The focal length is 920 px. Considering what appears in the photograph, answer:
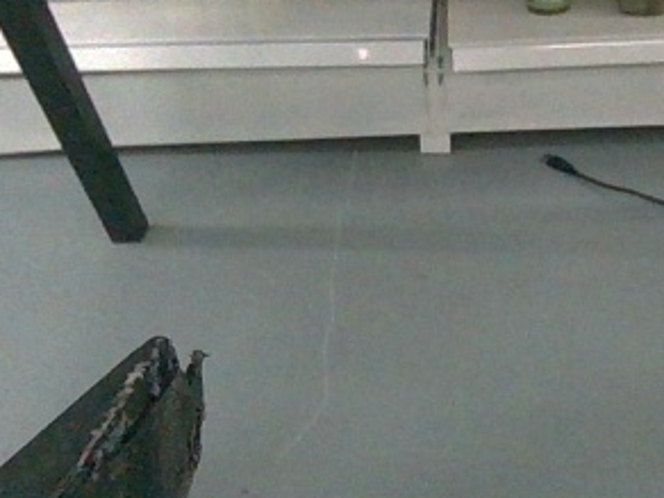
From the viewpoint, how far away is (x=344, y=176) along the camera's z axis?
119.0cm

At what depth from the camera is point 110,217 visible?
3.563ft

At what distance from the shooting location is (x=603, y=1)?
116.7 cm

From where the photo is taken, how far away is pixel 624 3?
1120 millimetres

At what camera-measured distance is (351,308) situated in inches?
38.83

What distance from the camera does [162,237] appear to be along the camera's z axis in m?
1.116

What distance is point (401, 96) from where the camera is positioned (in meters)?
1.167

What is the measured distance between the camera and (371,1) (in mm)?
1224

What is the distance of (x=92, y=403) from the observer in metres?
0.093
